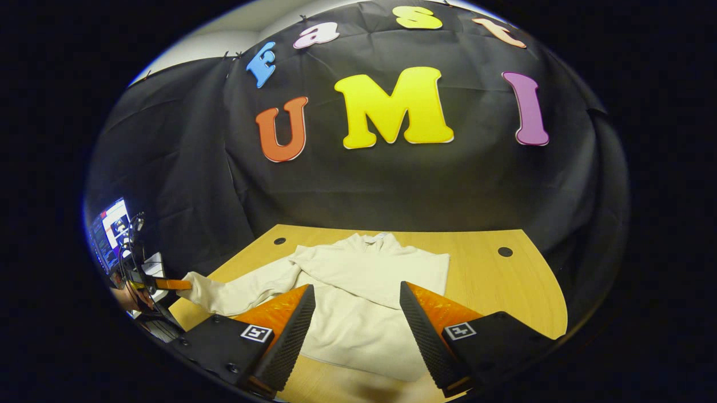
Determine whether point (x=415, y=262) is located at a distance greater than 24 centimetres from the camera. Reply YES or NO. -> YES
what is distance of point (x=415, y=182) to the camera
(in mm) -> about 631 millimetres
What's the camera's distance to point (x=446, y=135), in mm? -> about 523 millimetres
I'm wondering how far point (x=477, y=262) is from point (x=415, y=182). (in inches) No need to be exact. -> about 15 inches
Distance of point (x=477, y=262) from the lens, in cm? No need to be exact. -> about 46 centimetres
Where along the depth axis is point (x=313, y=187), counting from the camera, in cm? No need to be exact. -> about 79 centimetres
